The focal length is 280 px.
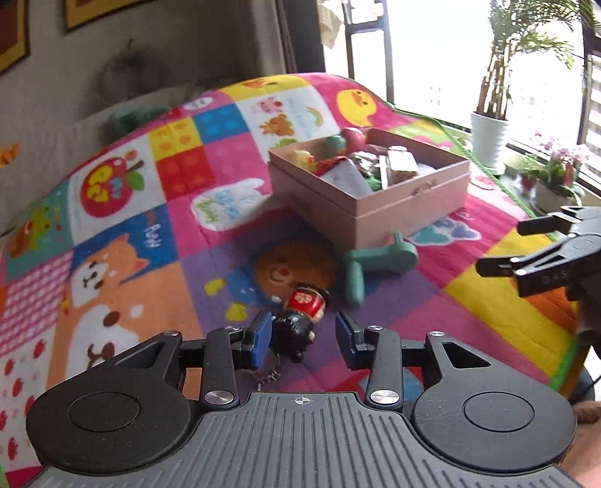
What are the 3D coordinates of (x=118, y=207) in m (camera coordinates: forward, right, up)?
(0.423, -0.328, 0.074)

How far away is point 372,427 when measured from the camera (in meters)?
0.050

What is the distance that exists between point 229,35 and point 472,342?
1.343 meters

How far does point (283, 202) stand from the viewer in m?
0.387

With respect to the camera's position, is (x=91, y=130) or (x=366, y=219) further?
(x=91, y=130)

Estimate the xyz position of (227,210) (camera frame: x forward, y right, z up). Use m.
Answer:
(0.392, -0.107, 0.055)

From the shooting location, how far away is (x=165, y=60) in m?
0.982

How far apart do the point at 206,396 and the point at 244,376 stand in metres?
0.136

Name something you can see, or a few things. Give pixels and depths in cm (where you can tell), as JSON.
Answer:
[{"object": "teal toy", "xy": [376, 263], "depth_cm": 24.8}, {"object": "pink box", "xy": [376, 214], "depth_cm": 25.0}, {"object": "colourful play mat", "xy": [150, 188], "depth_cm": 44.7}, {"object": "small figurine", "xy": [301, 319]}]

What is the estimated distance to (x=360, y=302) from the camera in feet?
0.726

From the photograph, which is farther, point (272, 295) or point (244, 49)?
point (244, 49)

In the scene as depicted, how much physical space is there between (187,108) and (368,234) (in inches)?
20.83

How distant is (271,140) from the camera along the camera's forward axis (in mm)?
535

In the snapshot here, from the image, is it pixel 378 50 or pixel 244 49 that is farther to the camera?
pixel 378 50

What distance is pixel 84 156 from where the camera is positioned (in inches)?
33.97

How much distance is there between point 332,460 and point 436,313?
0.655 feet

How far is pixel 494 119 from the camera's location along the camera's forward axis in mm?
1299

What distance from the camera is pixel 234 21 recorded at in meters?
0.808
